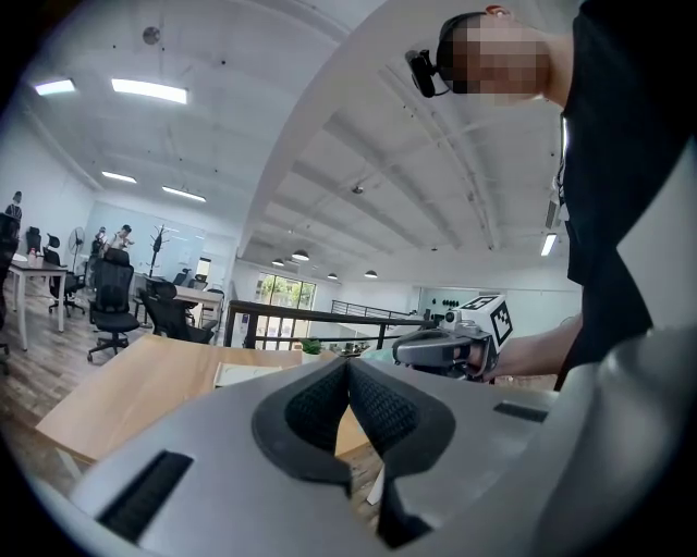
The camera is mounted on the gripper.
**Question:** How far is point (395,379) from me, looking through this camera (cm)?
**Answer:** 7.2 cm.

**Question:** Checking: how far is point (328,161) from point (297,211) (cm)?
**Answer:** 208.6 cm.

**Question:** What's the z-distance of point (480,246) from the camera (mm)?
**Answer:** 4977 mm.

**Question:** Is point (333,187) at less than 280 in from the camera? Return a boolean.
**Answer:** True

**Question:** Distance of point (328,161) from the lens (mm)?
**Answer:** 3010 mm.

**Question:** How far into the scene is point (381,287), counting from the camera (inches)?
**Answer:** 281.0 in.

